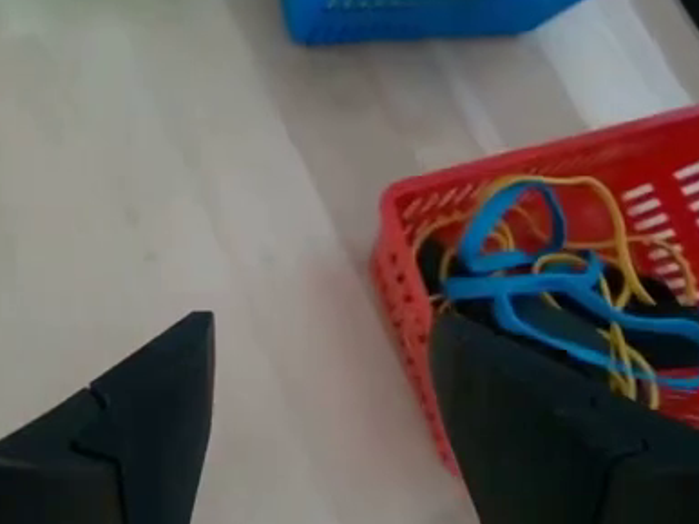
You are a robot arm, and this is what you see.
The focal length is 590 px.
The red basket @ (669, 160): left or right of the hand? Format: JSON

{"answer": "right"}

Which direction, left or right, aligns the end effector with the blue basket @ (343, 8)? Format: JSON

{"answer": "right"}

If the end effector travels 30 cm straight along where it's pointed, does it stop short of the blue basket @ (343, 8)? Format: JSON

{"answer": false}

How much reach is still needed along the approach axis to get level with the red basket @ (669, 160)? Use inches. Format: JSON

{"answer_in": 5.7}

